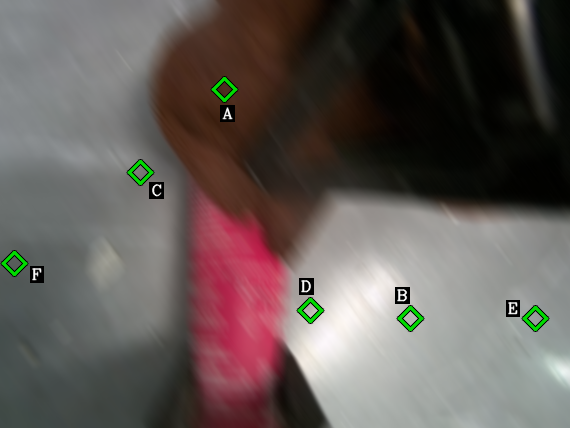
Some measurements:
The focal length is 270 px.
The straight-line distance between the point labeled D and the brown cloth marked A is 8 centimetres.
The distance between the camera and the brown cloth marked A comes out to 9 centimetres.
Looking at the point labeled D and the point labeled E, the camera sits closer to the point labeled D.
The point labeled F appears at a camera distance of 8 centimetres.
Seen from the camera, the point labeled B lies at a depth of 12 centimetres.
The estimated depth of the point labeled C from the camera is 10 centimetres.
